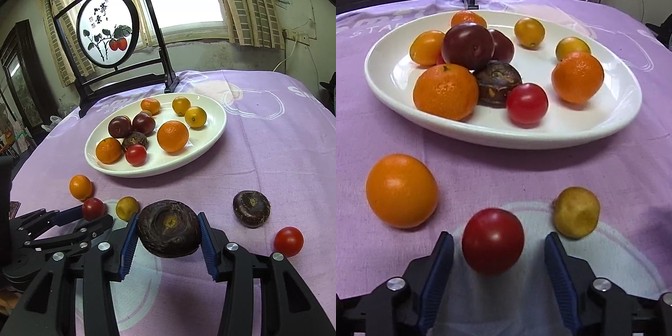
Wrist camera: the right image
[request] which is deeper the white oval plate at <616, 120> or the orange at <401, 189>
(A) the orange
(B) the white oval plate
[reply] (B)
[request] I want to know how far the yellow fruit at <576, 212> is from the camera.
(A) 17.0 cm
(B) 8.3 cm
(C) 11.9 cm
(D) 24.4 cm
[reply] (C)
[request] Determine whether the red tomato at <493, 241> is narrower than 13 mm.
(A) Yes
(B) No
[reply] (B)
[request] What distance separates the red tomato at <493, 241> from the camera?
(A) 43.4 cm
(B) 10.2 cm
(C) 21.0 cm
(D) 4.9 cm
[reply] (B)
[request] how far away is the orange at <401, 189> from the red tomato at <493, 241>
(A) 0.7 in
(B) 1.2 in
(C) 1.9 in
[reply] (C)
